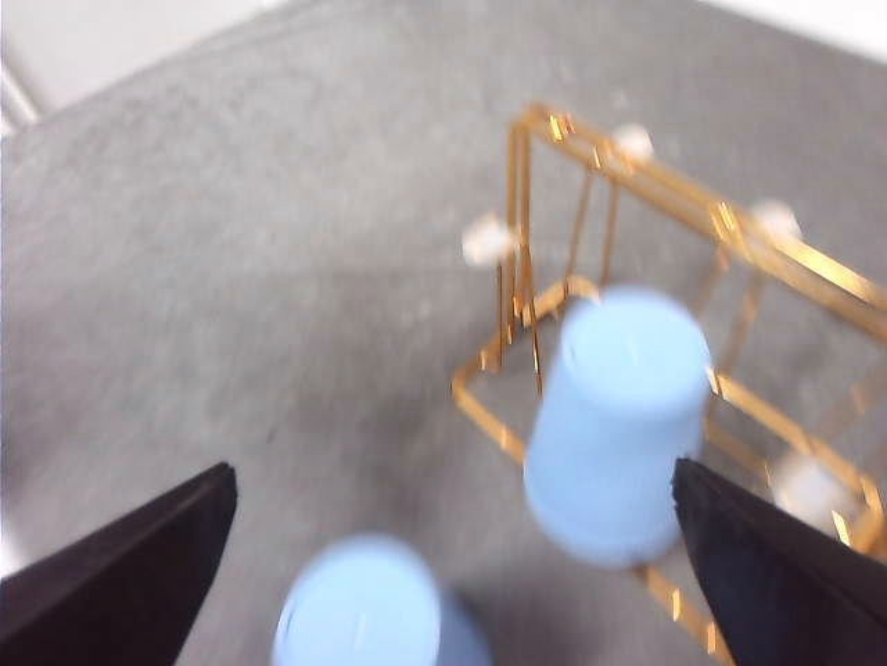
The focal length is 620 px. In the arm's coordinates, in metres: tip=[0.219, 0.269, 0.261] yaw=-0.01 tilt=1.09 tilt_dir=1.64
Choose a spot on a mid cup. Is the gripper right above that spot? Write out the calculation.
Mid cup: pixel (617, 423)
Where the gripper would land: below the picture
Offset right in the picture ≈ 0.047 m
Offset up in the picture ≈ 0.071 m
Picture right, in the arm's axes = (cos(yaw), sin(yaw)) = (cos(-0.01), sin(-0.01)) = (1.000, -0.010)
Picture up, in the arm's axes = (-sin(yaw), cos(yaw)) = (0.010, 1.000)
Move = offset right × picture right + offset up × picture up = 0.047 × (1.000, -0.010) + 0.071 × (0.010, 1.000) = (0.048, 0.071) m
Target = tip + move = (0.219, 0.269) + (0.048, 0.071) = (0.267, 0.340) m
Distance to move = √(0.048² + 0.071²) = 0.086 m
Lined up (within 0.02 m)? 0.086 ≥ 0.02, so no
